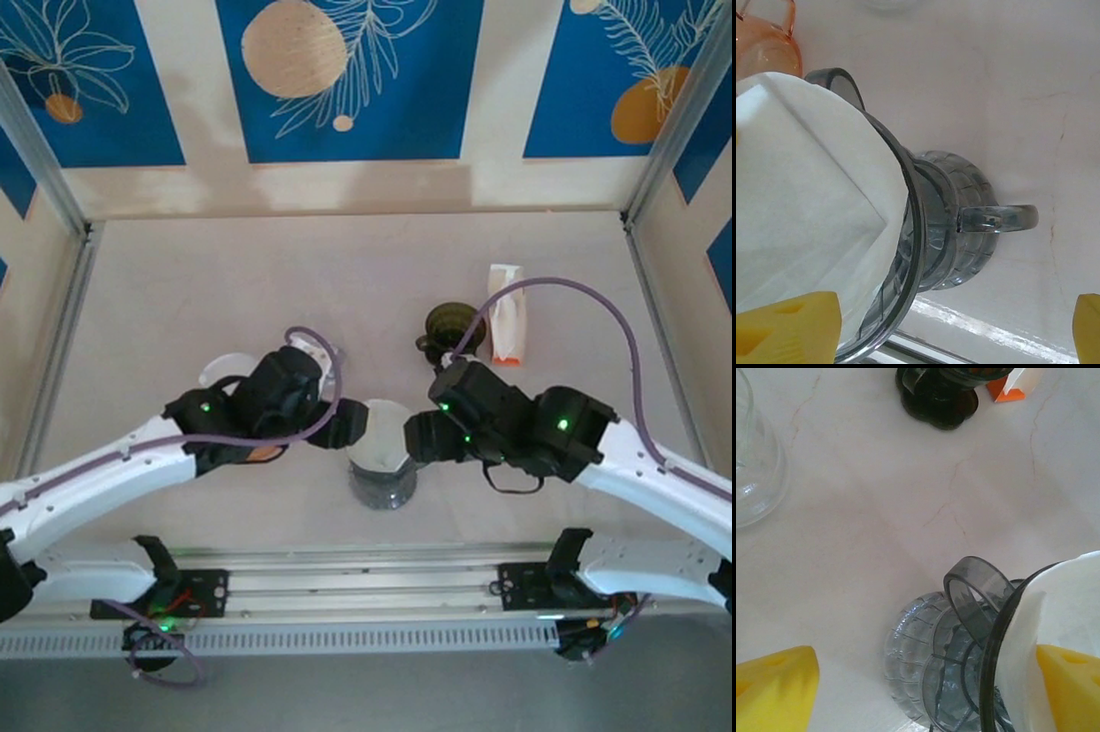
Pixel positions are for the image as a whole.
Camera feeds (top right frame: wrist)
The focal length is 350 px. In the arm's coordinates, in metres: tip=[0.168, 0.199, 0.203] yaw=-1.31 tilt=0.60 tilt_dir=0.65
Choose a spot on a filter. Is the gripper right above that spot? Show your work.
Filter: at (786, 204)
Spot straight below the gripper: (1016, 248)
Error right in the image ~ -0.069 m
Error up in the image ~ 0.029 m
Image right, in the arm's axes = (cos(yaw), sin(yaw)) = (cos(-1.31), sin(-1.31)) = (0.258, -0.966)
Image up, in the arm's axes = (-sin(yaw), cos(yaw)) = (0.966, 0.258)
Move = error right * image right + error up * image up = -0.069 * (0.258, -0.966) + 0.029 * (0.966, 0.258) = (0.010, 0.074) m
Goal = tip + move = (0.168, 0.199) + (0.010, 0.074) = (0.178, 0.273) m
Length of the move = sqrt(0.010**2 + 0.074**2) = 0.075 m
Lined up (within 0.02 m)? 0.075 >= 0.02, so no
